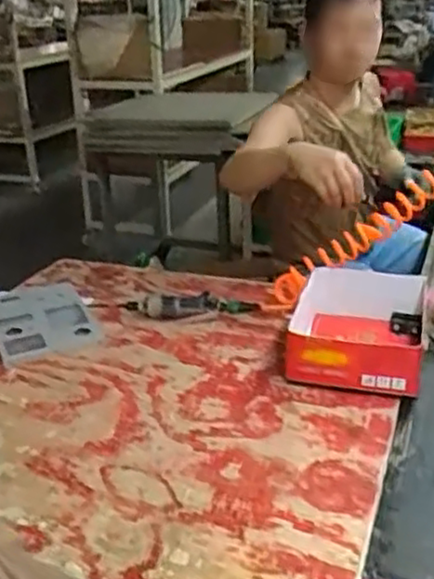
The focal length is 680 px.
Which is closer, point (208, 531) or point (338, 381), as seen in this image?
point (208, 531)

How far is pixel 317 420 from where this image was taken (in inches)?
39.31

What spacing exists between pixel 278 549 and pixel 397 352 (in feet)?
1.212

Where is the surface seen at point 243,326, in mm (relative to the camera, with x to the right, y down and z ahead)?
(47, 68, 1268)

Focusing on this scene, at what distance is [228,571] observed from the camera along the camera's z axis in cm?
75.1

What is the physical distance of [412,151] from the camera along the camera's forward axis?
2586mm

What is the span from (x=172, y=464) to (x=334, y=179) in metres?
0.589

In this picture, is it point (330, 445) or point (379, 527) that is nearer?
point (379, 527)

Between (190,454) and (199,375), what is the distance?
0.212 m

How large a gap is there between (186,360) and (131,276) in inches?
15.57

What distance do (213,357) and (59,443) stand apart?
12.47 inches

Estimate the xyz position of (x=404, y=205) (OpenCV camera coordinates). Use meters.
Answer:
(0.378, -0.169, 1.382)

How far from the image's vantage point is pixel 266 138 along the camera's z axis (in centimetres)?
188.7

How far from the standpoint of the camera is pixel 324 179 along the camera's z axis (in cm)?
124.5

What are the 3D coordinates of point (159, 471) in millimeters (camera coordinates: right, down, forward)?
(-76, 238, 908)

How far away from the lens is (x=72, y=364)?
117.0 centimetres

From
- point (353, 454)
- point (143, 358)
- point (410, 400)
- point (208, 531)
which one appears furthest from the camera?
point (143, 358)

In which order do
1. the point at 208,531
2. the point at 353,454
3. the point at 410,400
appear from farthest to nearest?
1. the point at 410,400
2. the point at 353,454
3. the point at 208,531

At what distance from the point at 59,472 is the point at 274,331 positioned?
48.3 cm

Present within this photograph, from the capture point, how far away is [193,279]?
4.873 ft

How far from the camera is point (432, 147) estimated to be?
254.6 centimetres

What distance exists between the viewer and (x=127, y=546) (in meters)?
0.790
